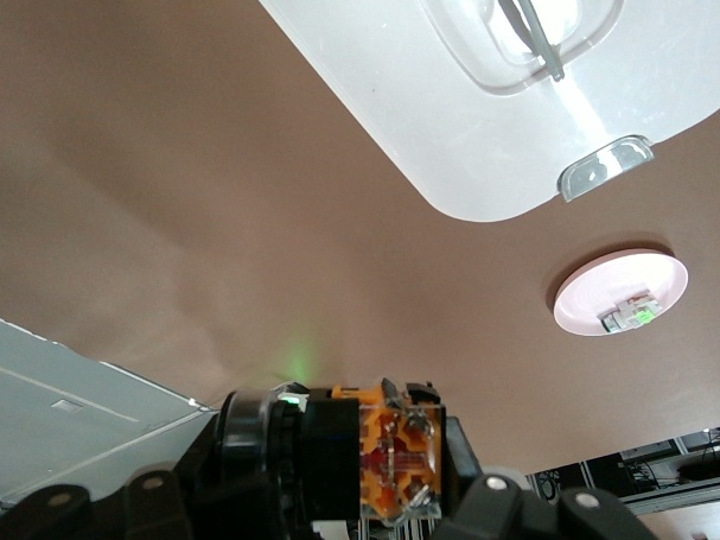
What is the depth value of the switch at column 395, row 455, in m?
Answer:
0.131 m
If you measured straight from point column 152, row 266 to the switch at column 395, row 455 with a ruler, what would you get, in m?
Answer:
0.564 m
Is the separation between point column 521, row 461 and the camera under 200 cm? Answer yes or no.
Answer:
yes
